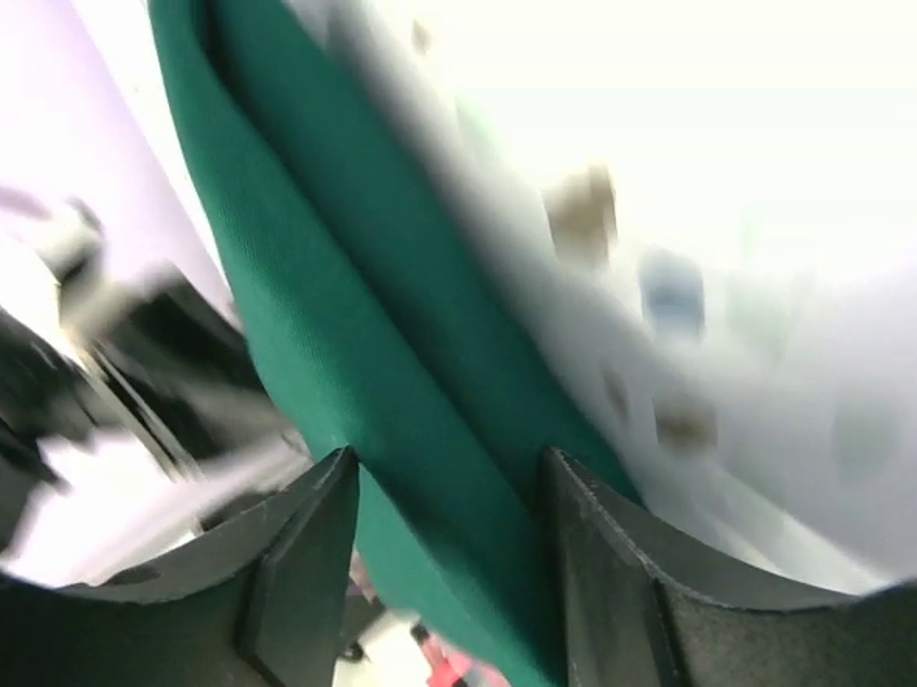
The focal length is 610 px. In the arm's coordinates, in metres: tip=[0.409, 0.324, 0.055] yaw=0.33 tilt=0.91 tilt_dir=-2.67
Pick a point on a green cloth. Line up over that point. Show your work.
Green cloth: pixel (388, 349)
Going straight down, the gripper lands at: (484, 430)
Offset right in the picture ≈ -0.022 m
Offset up in the picture ≈ 0.020 m
Picture right, in the arm's axes = (cos(yaw), sin(yaw)) = (cos(0.33), sin(0.33)) = (0.946, 0.324)
Picture up, in the arm's axes = (-sin(yaw), cos(yaw)) = (-0.324, 0.946)
Move = offset right × picture right + offset up × picture up = -0.022 × (0.946, 0.324) + 0.020 × (-0.324, 0.946) = (-0.027, 0.012) m
Target = tip + move = (0.409, 0.324) + (-0.027, 0.012) = (0.382, 0.336) m
Distance to move = √((-0.027)² + 0.012²) = 0.030 m
Lined up before moving (within 0.02 m)? 0.030 ≥ 0.02, so no
